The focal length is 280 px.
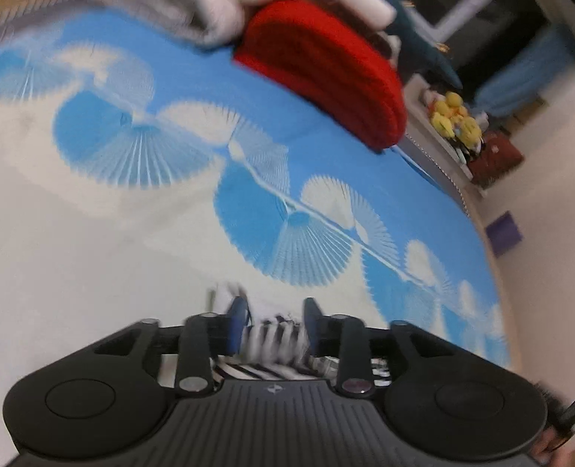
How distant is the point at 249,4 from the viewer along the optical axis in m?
0.52

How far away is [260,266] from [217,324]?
0.829 ft

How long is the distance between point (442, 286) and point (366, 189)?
0.34 metres

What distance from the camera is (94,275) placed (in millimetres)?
221

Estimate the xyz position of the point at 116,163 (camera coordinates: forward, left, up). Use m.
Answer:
(0.292, 0.214, 0.090)

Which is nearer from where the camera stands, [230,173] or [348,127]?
[230,173]

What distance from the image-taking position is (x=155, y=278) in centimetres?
26.1

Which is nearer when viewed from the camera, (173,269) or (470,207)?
(173,269)

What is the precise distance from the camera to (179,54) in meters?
0.50

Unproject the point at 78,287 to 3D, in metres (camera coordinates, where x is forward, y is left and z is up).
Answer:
(0.205, 0.198, -0.051)

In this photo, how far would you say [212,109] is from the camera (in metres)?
0.46

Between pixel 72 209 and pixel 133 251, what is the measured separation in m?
0.09

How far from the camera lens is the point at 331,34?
526mm

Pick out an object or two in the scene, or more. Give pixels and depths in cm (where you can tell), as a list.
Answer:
- bed (98, 249): 23.5 cm
- black-and-white striped garment (274, 336)

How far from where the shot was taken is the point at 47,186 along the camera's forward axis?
0.22 m

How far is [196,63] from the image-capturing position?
0.52m

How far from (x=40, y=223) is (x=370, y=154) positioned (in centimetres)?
81.3

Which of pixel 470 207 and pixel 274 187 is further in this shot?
pixel 470 207
